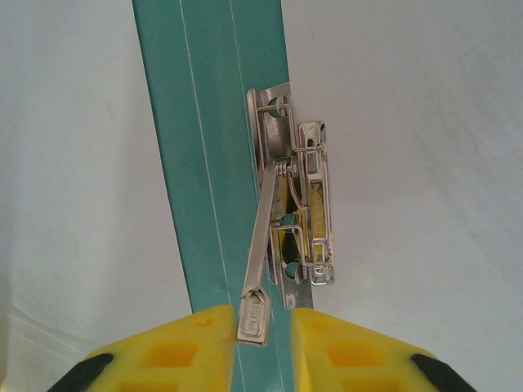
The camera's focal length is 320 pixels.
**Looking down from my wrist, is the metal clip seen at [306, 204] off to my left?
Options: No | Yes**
No

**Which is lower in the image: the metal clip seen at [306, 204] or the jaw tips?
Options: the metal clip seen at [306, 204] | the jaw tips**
the jaw tips

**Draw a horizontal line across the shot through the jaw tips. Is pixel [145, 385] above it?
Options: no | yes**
no

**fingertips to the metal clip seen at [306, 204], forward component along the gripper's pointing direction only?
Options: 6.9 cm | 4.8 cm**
4.8 cm

